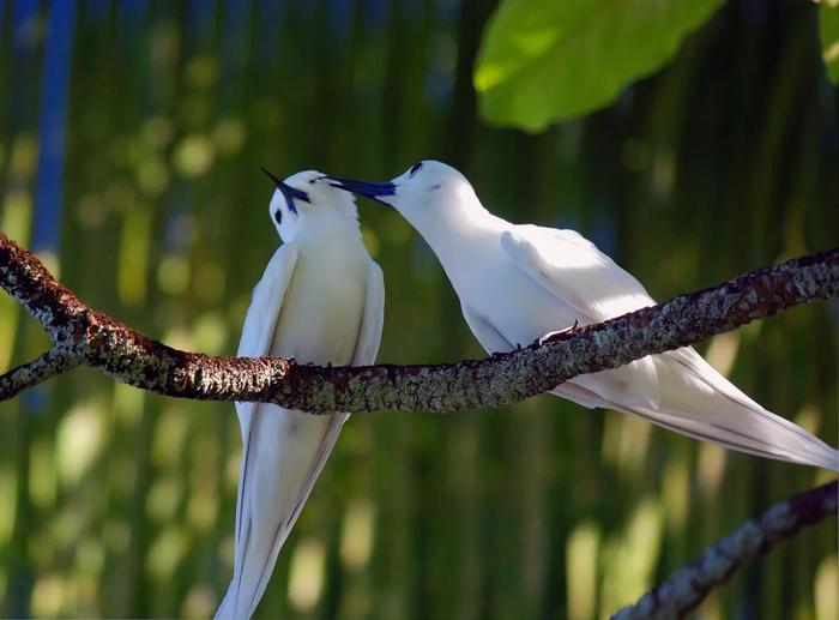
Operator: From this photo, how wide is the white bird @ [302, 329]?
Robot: 6.1 cm wide.
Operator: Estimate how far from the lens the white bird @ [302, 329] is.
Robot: Somewhere near 88.3 cm.
